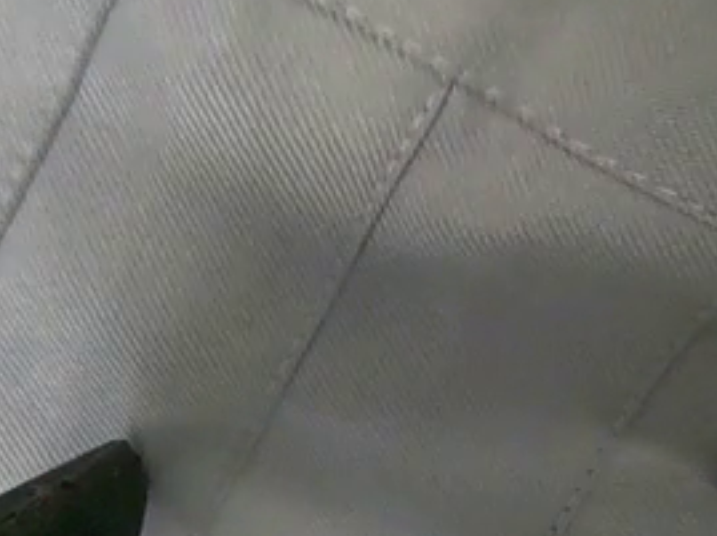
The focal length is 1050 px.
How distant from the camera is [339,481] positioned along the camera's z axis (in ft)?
0.485

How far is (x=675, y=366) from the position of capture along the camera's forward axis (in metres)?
0.140

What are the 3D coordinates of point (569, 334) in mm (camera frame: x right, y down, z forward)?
(29, 9, 140)

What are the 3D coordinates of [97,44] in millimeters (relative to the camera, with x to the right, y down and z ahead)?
(-32, -28, 137)

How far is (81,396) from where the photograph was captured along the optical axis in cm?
15.2

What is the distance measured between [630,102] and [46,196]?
0.253 ft

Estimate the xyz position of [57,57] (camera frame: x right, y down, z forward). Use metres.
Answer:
(-0.037, -0.026, 0.139)

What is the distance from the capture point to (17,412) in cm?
15.4

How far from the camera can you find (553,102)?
5.19 inches

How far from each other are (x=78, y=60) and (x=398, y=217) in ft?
0.146

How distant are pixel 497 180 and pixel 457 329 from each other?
2.1cm

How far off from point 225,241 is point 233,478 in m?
0.034

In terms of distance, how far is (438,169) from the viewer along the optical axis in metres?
0.136

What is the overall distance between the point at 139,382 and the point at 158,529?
0.023 meters

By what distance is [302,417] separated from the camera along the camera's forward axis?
5.80 inches

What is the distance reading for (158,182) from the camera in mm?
142

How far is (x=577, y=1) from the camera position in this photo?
5.02 inches

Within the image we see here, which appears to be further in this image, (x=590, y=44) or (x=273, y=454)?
(x=273, y=454)

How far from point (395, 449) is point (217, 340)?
0.094 ft
